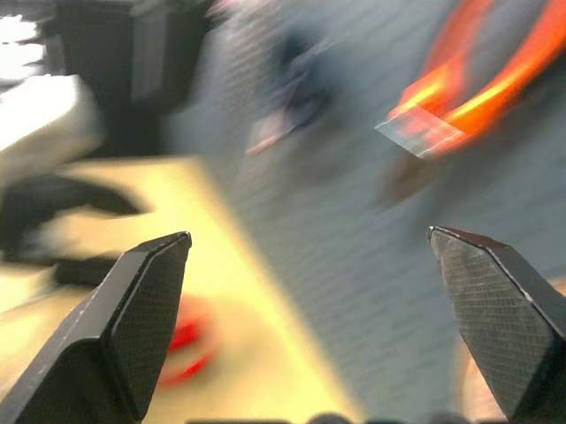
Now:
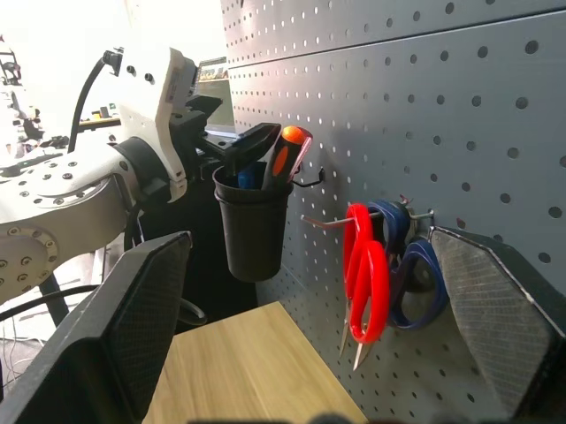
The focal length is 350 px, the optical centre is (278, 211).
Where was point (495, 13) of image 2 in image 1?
out of view
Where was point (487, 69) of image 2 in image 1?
out of view
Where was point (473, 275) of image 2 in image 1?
on the gripper
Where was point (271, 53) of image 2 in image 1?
out of view
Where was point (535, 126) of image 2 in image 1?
out of view
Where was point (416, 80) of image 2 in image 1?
out of view
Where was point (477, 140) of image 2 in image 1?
out of view
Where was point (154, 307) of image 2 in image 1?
on the gripper
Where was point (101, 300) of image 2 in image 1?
on the gripper
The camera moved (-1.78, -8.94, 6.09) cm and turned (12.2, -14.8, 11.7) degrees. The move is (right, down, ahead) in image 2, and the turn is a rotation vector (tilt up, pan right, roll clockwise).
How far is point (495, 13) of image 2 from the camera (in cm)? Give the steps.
Match in image 1: out of view, so can't triangulate
Depth: about 16.5 cm
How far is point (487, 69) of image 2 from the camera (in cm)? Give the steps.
Match in image 1: out of view, so can't triangulate
Depth: about 17.4 cm
